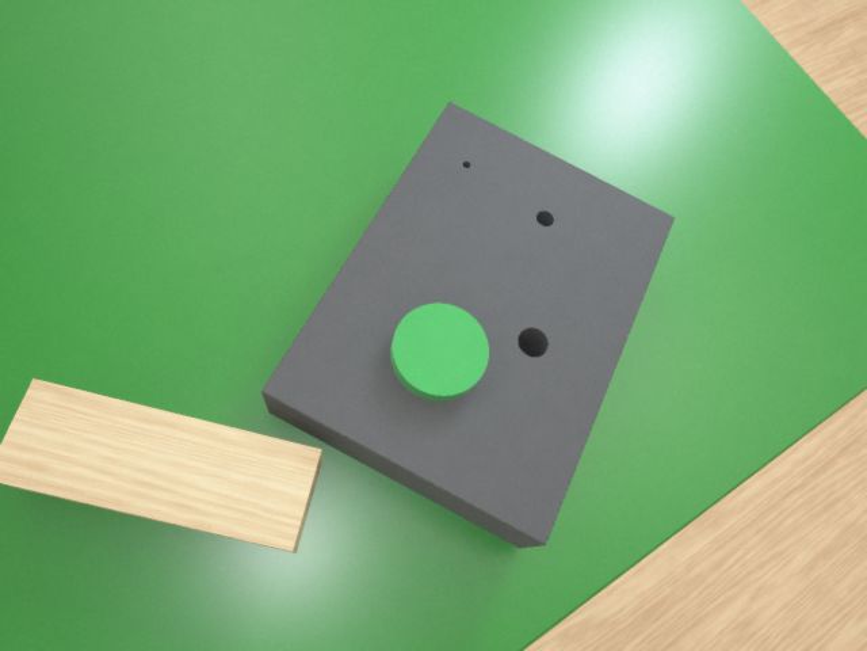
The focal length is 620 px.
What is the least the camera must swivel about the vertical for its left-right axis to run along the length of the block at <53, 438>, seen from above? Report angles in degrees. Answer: 12
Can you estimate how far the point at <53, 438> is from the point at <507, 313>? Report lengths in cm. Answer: 22.2
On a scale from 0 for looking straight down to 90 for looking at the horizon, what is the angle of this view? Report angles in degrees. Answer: 23
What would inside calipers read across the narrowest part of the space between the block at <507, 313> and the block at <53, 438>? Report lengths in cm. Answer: 0.9
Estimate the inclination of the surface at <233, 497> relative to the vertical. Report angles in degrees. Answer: 90
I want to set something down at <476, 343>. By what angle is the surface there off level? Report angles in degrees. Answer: 0
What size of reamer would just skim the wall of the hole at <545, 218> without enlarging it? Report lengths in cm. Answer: 1.0
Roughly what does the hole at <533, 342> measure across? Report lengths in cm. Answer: 1.6
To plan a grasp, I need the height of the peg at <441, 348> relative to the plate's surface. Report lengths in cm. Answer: 1.0
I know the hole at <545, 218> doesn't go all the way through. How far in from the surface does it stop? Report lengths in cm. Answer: 1.3
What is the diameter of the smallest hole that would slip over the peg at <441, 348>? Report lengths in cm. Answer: 4.8
